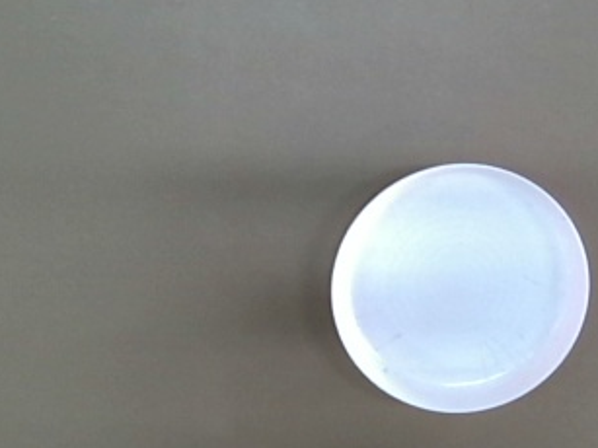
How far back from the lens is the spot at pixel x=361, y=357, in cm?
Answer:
55.1 centimeters
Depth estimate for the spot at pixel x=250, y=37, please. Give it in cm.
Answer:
52.3 centimeters
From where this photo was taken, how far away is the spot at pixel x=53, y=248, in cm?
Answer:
56.3 centimeters
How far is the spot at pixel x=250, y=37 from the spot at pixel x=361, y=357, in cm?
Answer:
24.1 centimeters
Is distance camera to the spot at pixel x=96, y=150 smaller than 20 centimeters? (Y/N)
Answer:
N
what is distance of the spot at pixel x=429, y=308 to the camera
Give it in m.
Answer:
0.552 meters
